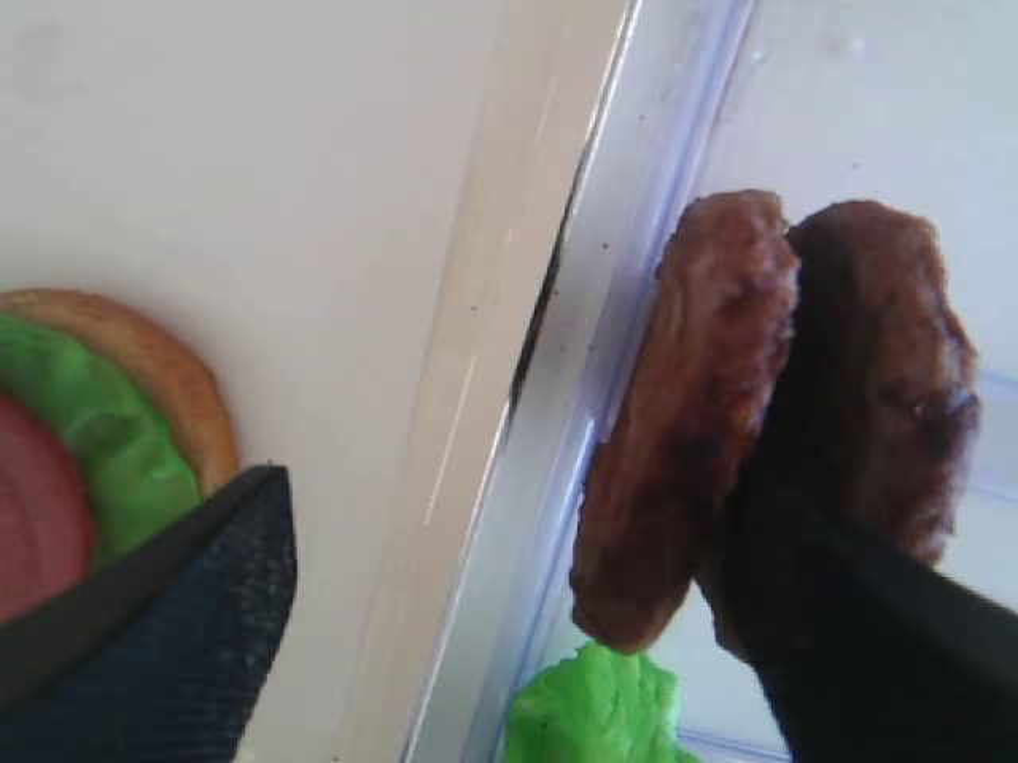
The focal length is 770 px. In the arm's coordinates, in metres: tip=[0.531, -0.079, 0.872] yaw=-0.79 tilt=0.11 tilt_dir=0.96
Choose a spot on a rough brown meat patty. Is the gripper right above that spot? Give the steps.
Rough brown meat patty: at (711, 358)
Spot straight below the gripper: (515, 369)
Offset right in the picture ~ 0.029 m
Offset up in the picture ~ 0.028 m
Picture right, in the arm's axes = (cos(yaw), sin(yaw)) = (cos(-0.79), sin(-0.79)) = (0.704, -0.710)
Picture up, in the arm's axes = (-sin(yaw), cos(yaw)) = (0.710, 0.704)
Move = offset right * picture right + offset up * picture up = 0.029 * (0.704, -0.710) + 0.028 * (0.710, 0.704) = (0.040, -0.001) m
New position = tip + move = (0.531, -0.079) + (0.040, -0.001) = (0.571, -0.080) m
Length of the move = sqrt(0.040**2 + (-0.001)**2) = 0.040 m
Lined up (within 0.02 m)? 0.040 >= 0.02, so no
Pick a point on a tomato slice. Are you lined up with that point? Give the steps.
Tomato slice: at (48, 528)
Spot straight below the gripper: (515, 369)
Offset right in the picture ~ -0.105 m
Offset up in the picture ~ -0.029 m
Picture right, in the arm's axes = (cos(yaw), sin(yaw)) = (cos(-0.79), sin(-0.79)) = (0.704, -0.710)
Picture up, in the arm's axes = (-sin(yaw), cos(yaw)) = (0.710, 0.704)
Move = offset right * picture right + offset up * picture up = -0.105 * (0.704, -0.710) + (-0.029) * (0.710, 0.704) = (-0.095, 0.054) m
New position = tip + move = (0.531, -0.079) + (-0.095, 0.054) = (0.436, -0.025) m
Length of the move = sqrt((-0.095)**2 + 0.054**2) = 0.109 m
Lined up (within 0.02 m)? 0.109 >= 0.02, so no
